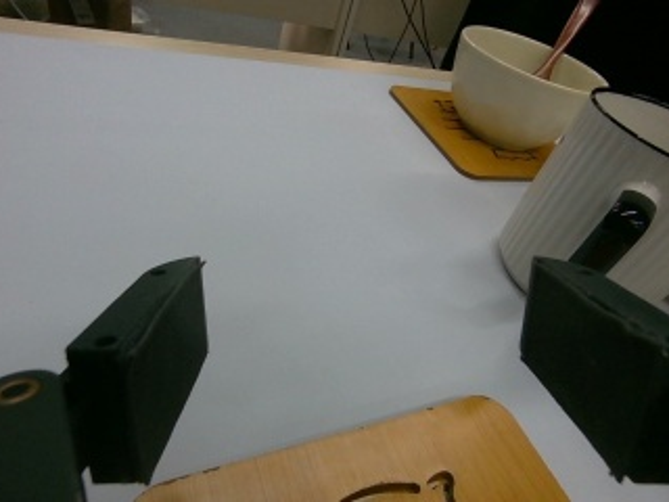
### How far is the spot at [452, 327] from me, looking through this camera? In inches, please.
The spot at [452, 327] appears at a camera distance of 8.4in.

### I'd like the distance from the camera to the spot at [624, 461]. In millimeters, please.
The estimated depth of the spot at [624, 461] from the camera is 75mm.

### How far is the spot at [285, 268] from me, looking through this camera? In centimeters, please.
The distance between the lens and the spot at [285, 268] is 21.4cm.

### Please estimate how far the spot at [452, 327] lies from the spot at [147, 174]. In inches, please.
Taking depth into account, the spot at [452, 327] and the spot at [147, 174] are 6.8in apart.

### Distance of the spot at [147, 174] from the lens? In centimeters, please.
From where the picture was taken, the spot at [147, 174] is about 23.7cm away.

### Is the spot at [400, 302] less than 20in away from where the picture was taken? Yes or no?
yes

